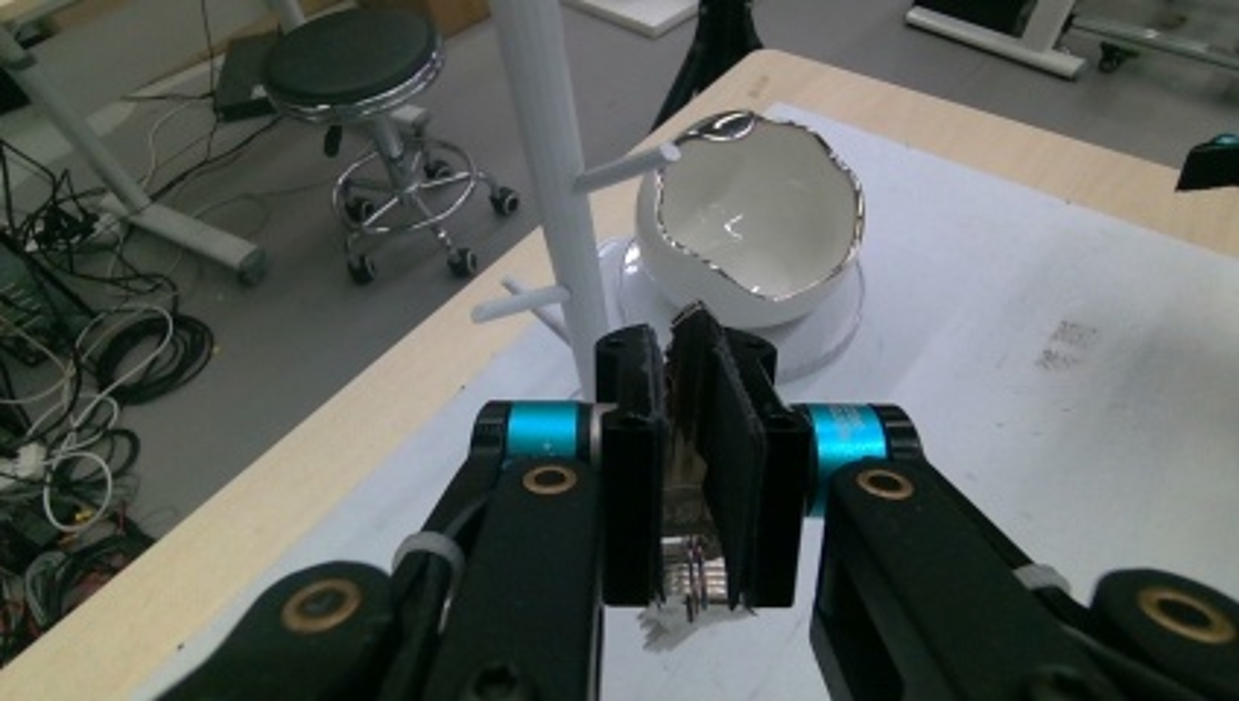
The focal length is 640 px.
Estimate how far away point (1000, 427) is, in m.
0.37
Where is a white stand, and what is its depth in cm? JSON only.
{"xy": [1030, 51], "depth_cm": 172.5}
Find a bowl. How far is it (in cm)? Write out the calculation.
Location: (749, 211)
Edge pixels: (675, 301), (823, 140)
Apparent size = sqrt((823 - 675)^2 + (301 - 140)^2) = 219 px
Real size ≈ 13.7 cm
Depth = focal length * real size / apparent size = 640 * 13.7 / 219 = 40.0 cm
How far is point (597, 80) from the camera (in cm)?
187.1
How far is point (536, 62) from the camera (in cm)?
19.1
